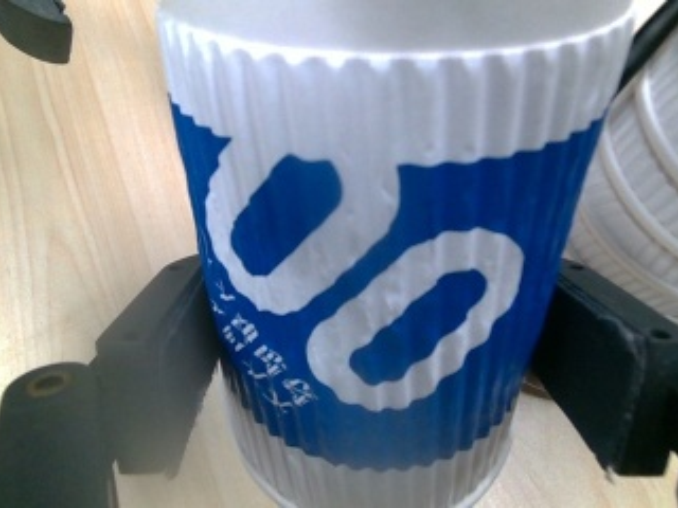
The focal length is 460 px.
1. The blue-and-white ribbed paper cup @ (378, 276) is how far from the camera?
[A] 5.6 centimeters [B] 11.5 centimeters
A
2. Is pixel (638, 161) at less than 8 centimeters from the camera?
[A] No [B] Yes
A
3. camera to pixel (632, 437) longer than camera to pixel (30, 267)?
[A] No [B] Yes
A
4. Can you tell how far pixel (232, 382) is from the camera?
[A] 2.2 centimeters [B] 8.1 centimeters [C] 4.2 centimeters [D] 1.1 centimeters
B
5. Tell me whether pixel (240, 261) is closer to the camera than pixel (128, 195).
[A] Yes [B] No
A
